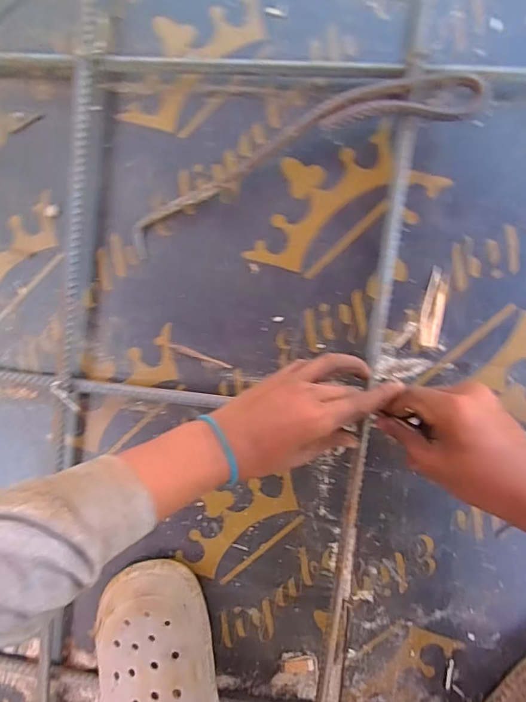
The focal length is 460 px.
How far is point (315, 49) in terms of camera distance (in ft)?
1.366

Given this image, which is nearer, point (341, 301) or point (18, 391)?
point (341, 301)

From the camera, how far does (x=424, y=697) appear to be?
46.7cm

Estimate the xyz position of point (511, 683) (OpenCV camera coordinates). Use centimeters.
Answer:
(24.0, 32.1, 44.7)

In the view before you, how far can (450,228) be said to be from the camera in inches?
16.48

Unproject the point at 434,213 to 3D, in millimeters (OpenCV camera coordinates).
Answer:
(155, -125, 419)

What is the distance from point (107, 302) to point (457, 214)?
1.119 ft

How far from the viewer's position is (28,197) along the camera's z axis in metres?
0.459

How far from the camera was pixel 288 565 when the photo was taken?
1.547 ft

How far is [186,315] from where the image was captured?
45.1 centimetres

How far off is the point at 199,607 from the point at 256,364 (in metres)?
0.256

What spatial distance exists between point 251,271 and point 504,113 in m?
0.259

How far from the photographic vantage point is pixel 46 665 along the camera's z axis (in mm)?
479

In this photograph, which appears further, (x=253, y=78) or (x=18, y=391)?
(x=18, y=391)

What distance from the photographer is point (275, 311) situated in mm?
442

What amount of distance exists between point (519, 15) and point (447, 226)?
18.1 cm

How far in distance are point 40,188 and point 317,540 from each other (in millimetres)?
447

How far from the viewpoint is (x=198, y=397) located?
0.450 metres

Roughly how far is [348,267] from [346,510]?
225mm

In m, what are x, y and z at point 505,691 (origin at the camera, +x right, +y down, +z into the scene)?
(0.234, 0.329, 0.446)
